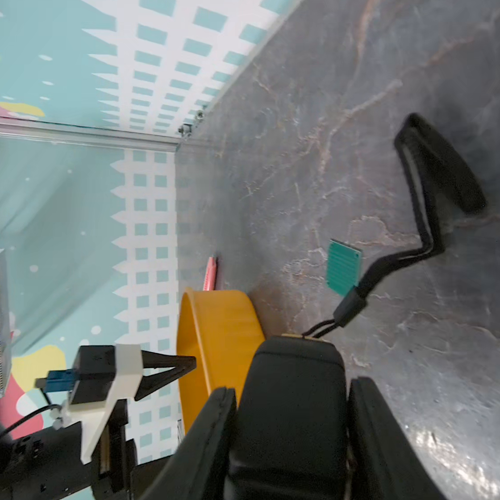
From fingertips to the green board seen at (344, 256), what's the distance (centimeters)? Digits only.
10.6
